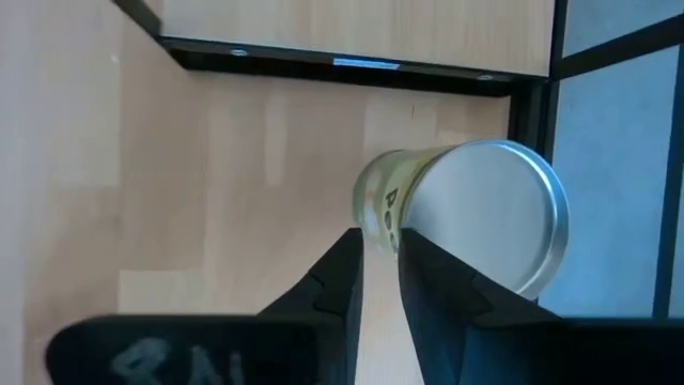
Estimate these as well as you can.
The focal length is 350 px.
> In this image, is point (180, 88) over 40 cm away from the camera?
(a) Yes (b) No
(b)
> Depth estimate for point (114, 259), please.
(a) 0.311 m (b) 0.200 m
(b)
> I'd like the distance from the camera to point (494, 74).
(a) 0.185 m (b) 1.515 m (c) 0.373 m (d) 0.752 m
(a)
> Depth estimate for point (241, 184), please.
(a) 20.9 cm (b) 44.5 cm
(a)
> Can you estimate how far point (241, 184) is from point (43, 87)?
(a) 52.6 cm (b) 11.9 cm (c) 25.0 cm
(b)
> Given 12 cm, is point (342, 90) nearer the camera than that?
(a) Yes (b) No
(b)
